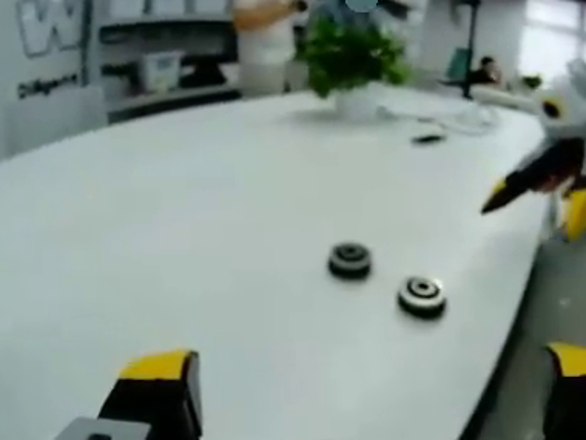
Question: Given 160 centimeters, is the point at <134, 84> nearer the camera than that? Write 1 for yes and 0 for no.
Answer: 0

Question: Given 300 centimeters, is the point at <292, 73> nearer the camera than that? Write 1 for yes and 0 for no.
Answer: 1

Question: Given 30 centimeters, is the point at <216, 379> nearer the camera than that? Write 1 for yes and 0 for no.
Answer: 1

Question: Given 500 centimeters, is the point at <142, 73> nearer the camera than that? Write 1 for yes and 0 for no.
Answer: 1

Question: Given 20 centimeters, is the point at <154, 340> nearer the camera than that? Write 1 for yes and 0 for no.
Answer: 0

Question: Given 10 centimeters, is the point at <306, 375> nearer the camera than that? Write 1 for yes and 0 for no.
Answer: 0

